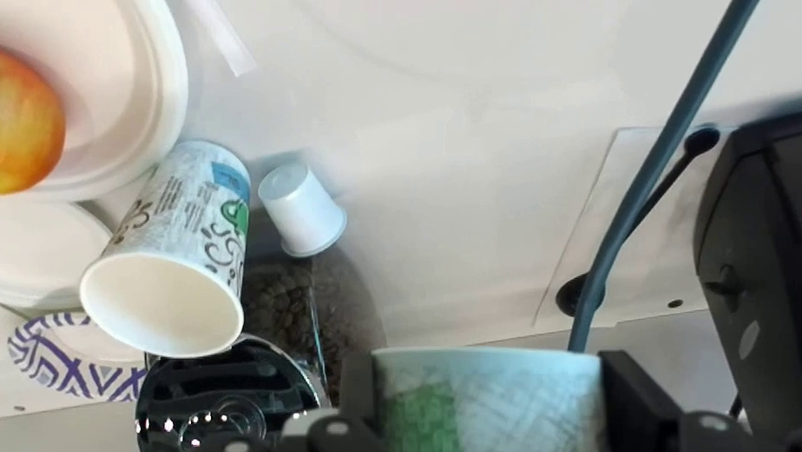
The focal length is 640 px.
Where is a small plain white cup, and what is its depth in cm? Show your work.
Position in the image: (303, 209)
Opposite edges: (268, 172), (328, 247)
Size in pixels = sqrt((328 - 268)^2 + (247 - 172)^2) = 96 px
Physical size ≈ 6.2 cm
Distance from the camera = focal length * physical size / size in pixels = 640 * 6.2 / 96 = 41.3 cm
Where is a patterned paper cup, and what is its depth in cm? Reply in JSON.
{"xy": [523, 442], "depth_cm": 14.6}
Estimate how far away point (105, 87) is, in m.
0.37
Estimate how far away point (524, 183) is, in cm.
45.1
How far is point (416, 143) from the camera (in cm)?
41.5
